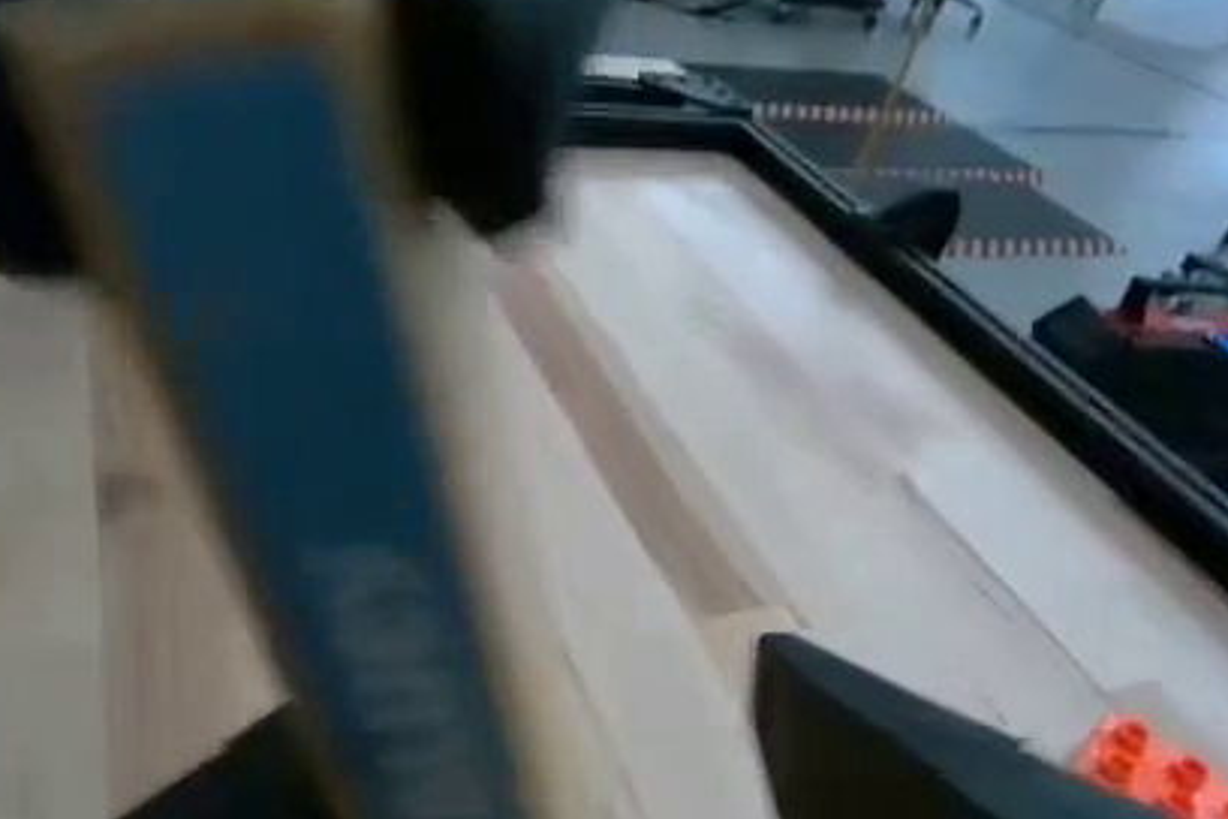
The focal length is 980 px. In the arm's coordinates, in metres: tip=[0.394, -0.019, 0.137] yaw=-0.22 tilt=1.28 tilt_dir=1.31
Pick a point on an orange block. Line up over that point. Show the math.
Orange block: pixel (1127, 757)
Going straight down, the gripper lands: below the image
Offset right in the image ≈ 0.185 m
Offset up in the image ≈ 0.099 m
Image right, in the arm's axes = (cos(yaw), sin(yaw)) = (cos(-0.22), sin(-0.22)) = (0.976, -0.218)
Image up, in the arm's axes = (-sin(yaw), cos(yaw)) = (0.218, 0.976)
Move = offset right × image right + offset up × image up = 0.185 × (0.976, -0.218) + 0.099 × (0.218, 0.976) = (0.202, 0.056) m
New position = tip + move = (0.394, -0.019) + (0.202, 0.056) = (0.596, 0.037) m
Distance to move = √(0.202² + 0.056²) = 0.210 m
Lined up already (within 0.02 m)? 0.210 ≥ 0.02, so no
